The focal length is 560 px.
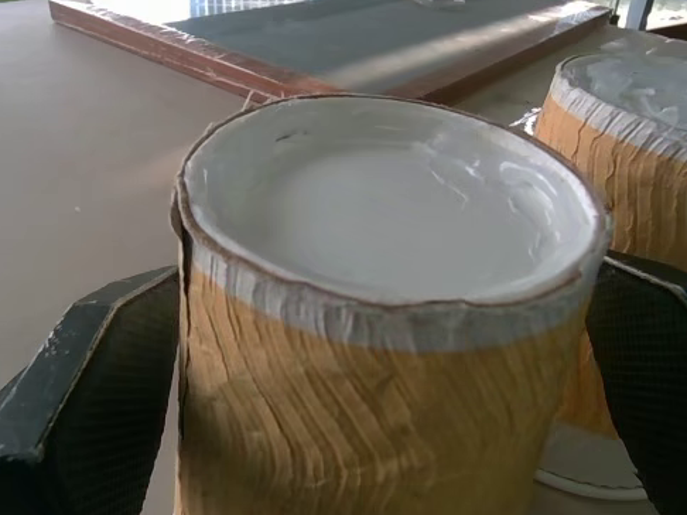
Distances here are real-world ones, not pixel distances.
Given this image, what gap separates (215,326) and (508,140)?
0.055 metres

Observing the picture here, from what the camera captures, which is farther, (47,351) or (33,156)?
(33,156)

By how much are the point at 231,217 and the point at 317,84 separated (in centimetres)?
24.8

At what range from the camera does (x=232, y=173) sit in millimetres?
78

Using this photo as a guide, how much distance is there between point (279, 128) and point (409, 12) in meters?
0.425

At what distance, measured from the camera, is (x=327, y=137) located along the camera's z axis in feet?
0.303

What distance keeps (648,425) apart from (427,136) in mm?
54

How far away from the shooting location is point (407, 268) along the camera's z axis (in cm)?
6.6

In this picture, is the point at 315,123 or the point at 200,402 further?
the point at 315,123

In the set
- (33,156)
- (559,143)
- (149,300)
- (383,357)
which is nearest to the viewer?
(383,357)

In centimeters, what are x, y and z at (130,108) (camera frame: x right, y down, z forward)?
(-11.7, -8.2, 30.3)

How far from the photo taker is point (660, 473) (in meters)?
0.073

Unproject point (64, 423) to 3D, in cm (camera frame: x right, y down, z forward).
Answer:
(-3.0, 1.8, 6.0)

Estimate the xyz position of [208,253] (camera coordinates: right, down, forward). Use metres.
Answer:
(-0.015, 0.000, 0.061)

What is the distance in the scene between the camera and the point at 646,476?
7.6cm

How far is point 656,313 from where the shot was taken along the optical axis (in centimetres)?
7.6

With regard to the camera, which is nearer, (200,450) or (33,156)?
(200,450)

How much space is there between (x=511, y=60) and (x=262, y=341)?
0.380m

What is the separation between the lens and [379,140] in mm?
94

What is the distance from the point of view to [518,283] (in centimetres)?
6.4

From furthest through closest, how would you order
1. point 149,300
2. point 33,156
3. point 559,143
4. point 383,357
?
1. point 33,156
2. point 559,143
3. point 149,300
4. point 383,357

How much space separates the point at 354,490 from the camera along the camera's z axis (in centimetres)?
6.4
